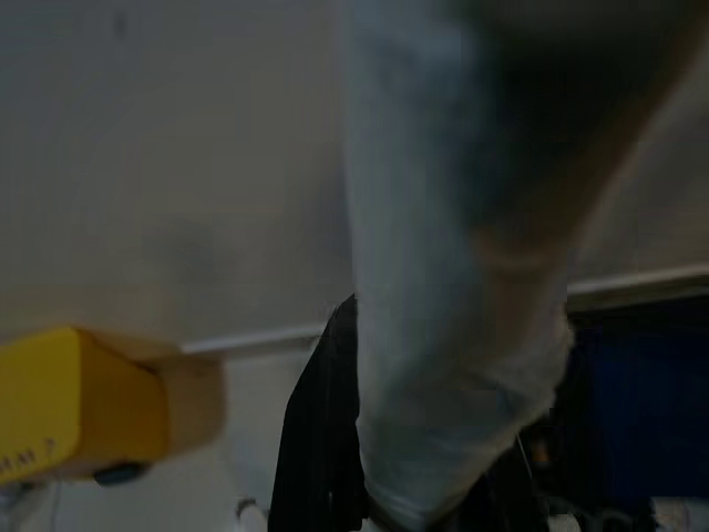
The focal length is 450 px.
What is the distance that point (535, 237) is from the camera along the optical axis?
54 millimetres

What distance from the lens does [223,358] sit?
0.865 metres

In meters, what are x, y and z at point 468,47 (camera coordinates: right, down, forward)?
(0.009, -0.019, 0.039)

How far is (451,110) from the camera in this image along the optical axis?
4.7cm

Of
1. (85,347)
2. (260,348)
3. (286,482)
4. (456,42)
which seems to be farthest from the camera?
(260,348)

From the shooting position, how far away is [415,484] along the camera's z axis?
6.4 centimetres

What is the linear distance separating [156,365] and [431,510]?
0.901 meters

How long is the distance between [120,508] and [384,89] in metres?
0.964

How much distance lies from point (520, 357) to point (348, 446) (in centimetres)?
2.8

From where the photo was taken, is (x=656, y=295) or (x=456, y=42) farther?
(x=656, y=295)

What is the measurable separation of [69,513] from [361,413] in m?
0.987

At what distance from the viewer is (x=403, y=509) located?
0.066 m

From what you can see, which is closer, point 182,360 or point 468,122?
point 468,122

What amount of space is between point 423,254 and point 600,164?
0.073ft

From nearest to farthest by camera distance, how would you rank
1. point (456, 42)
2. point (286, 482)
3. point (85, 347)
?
point (456, 42) < point (286, 482) < point (85, 347)

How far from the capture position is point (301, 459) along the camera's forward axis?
0.064m

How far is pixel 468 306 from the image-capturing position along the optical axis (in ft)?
0.187

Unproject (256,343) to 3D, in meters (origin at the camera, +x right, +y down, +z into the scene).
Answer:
(-0.189, 0.145, 0.834)

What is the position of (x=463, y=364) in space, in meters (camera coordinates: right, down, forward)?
(0.014, 0.013, 0.060)

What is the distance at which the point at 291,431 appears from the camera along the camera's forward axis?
2.71 inches

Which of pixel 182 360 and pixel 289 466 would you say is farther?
pixel 182 360

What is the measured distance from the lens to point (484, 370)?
2.37 inches
